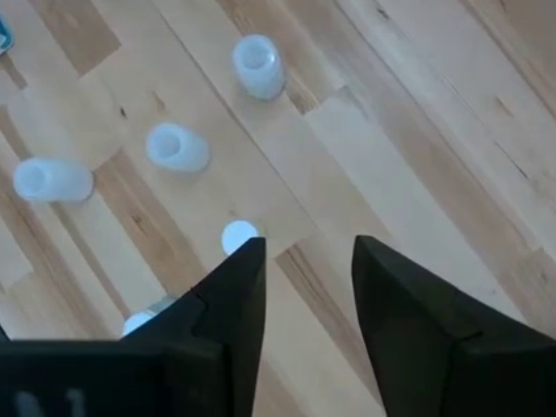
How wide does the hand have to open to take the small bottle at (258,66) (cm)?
3.2 cm, roughly.
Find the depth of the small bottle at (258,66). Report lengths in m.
Roughly 0.302 m from the viewpoint.
